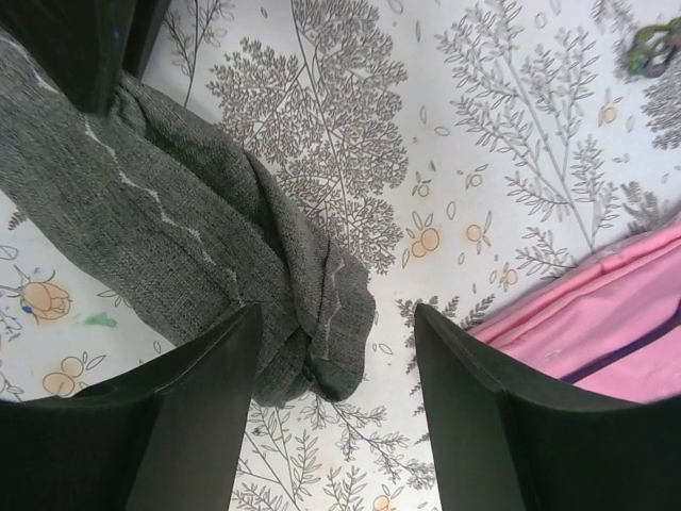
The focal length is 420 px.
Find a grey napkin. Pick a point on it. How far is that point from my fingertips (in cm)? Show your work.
Where the fingertips would meet: at (337, 314), depth: about 14.9 cm
Grey napkin: at (143, 192), depth: about 16.1 cm
Ahead = object depth - fingertip depth = 16.1 - 14.9 = 1.2 cm
Right of the fingertips: about -7.5 cm
Down from the fingertips: about -4.5 cm
Distance = sqrt(ahead^2 + right^2 + down^2) = sqrt(1.2^2 + (-7.5)^2 + (-4.5)^2) = 8.8 cm
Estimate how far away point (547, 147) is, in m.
0.214
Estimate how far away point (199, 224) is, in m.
0.164
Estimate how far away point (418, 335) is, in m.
0.137
